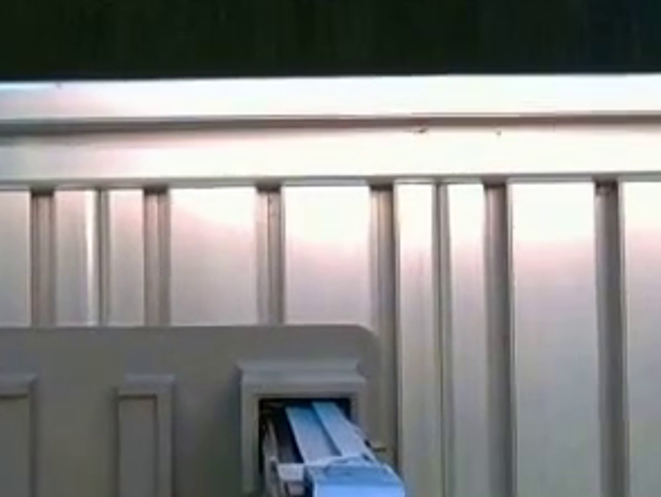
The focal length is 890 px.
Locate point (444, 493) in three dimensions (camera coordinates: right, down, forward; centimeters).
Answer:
(3.9, 8.6, 31.5)

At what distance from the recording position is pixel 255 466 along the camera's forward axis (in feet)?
0.882

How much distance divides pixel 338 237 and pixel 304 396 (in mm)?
65

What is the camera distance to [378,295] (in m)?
0.315

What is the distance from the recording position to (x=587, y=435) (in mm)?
320

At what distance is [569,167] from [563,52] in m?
0.874

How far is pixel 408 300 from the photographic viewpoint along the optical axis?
0.315m

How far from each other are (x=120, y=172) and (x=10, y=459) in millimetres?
104

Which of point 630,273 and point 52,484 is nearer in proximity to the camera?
point 52,484

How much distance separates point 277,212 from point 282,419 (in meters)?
0.081

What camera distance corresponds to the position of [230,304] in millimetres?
309

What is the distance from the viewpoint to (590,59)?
1147mm

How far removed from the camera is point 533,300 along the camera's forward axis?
320 millimetres

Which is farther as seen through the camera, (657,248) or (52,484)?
(657,248)

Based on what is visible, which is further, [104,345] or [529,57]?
[529,57]

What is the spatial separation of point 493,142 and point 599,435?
0.359 ft

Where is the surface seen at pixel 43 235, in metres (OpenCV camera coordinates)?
(-0.101, -0.005, 0.306)

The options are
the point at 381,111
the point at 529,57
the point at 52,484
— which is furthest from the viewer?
the point at 529,57

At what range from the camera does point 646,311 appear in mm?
323

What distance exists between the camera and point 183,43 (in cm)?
109.7

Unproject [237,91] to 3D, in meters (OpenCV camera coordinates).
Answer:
(-0.033, -0.055, 0.310)

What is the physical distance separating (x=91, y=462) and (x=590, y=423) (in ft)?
0.570

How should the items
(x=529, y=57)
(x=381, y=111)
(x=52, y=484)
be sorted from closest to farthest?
(x=52, y=484), (x=381, y=111), (x=529, y=57)
